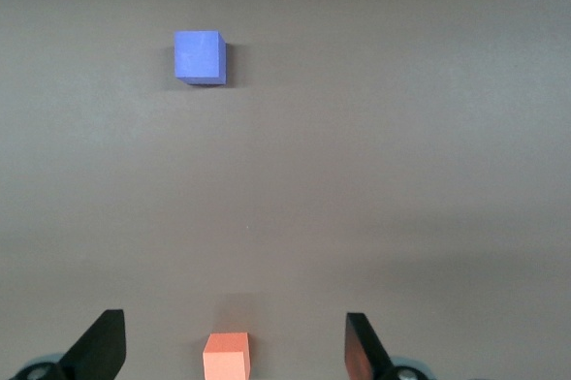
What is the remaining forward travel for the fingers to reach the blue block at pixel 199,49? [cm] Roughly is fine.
Roughly 36 centimetres.
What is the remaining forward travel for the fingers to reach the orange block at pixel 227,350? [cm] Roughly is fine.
Roughly 37 centimetres.
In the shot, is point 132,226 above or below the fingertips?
Above.
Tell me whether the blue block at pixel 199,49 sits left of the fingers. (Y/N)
Y.
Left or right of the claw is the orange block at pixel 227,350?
Left.
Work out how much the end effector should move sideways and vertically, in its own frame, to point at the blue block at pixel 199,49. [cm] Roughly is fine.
7 centimetres to the left / 20 centimetres up.
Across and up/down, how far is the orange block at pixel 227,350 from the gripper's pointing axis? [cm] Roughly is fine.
4 centimetres to the left / 23 centimetres down.
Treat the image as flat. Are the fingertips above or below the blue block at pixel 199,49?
Below.
